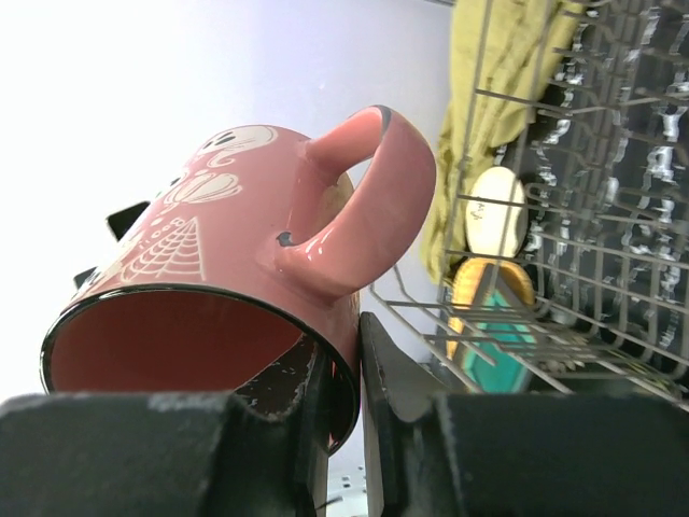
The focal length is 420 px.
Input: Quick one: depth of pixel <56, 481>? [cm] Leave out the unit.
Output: 3.0
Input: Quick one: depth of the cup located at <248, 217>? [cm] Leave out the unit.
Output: 11.1
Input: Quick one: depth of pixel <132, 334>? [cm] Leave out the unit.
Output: 13.6
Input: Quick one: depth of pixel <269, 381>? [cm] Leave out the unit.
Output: 8.4
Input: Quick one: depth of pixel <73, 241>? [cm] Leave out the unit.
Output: 72.4
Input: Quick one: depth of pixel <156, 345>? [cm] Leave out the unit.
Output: 14.3
